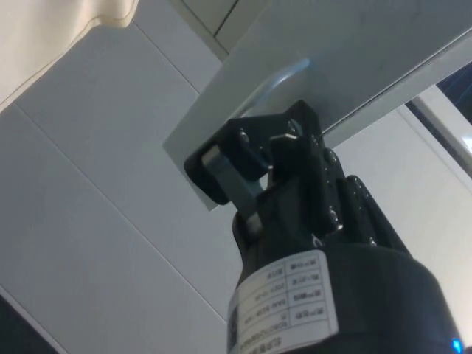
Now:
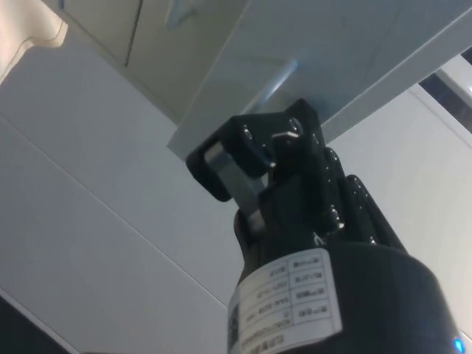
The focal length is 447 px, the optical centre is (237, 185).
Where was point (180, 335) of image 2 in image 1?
[171, 340]
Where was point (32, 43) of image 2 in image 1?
[99, 22]
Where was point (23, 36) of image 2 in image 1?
[94, 13]
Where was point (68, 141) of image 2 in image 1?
[82, 138]
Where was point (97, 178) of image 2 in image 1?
[106, 176]
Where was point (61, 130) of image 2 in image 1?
[76, 126]
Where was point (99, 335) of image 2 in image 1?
[90, 335]
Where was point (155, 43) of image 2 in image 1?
[252, 10]
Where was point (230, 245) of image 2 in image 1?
[229, 252]
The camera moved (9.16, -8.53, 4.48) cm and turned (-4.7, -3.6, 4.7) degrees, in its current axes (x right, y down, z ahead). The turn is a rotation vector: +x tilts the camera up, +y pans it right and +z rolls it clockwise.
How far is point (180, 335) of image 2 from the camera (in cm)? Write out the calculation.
In image 1: (171, 340)
Lens distortion: small
With the camera's turn undone = (171, 340) rotated by (4.7, 3.6, -4.7) degrees = (212, 303)
Disparity in x = 212 − 180 = 32 px
Pixels from centre = 212 − 237 = -25 px
Depth = (focal length × move right − pixels from centre × move ahead) ÷ disparity = (447 × 9.16 − (-25) × 4.48) ÷ 32 = (4094.52 − (-112)) ÷ 32 = 4206.52 ÷ 32 = 131.5 cm
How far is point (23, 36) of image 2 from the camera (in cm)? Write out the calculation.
In image 1: (94, 13)
Lens distortion: small
With the camera's turn undone = (94, 13) rotated by (4.7, 3.6, -4.7) degrees = (105, -15)
Disparity in x = 105 − 23 = 82 px
Pixels from centre = 105 − 237 = -132 px
Depth = (focal length × move right − pixels from centre × move ahead) ÷ disparity = (447 × 9.16 − (-132) × 4.48) ÷ 82 = (4094.52 − (-591.36)) ÷ 82 = 4685.88 ÷ 82 = 57.1 cm
